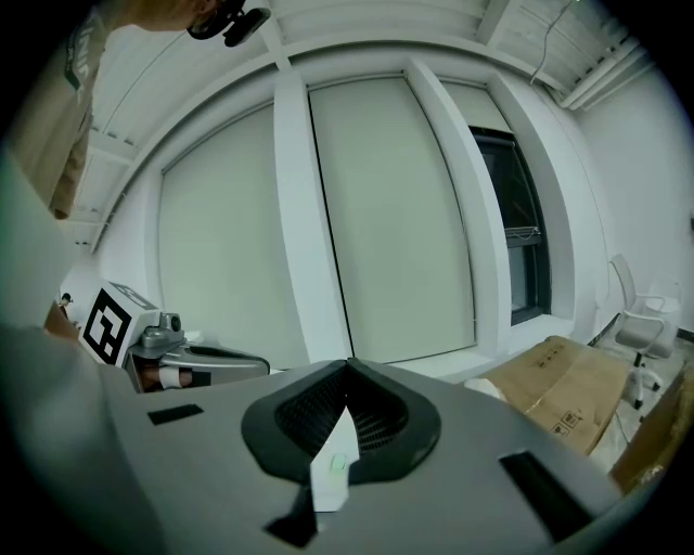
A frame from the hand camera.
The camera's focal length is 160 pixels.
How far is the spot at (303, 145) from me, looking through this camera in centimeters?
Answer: 70.9 cm
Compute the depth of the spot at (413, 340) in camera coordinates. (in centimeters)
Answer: 88.5 cm
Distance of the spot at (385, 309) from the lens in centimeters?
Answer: 89.0 cm
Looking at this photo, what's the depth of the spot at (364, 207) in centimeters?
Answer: 86.0 cm
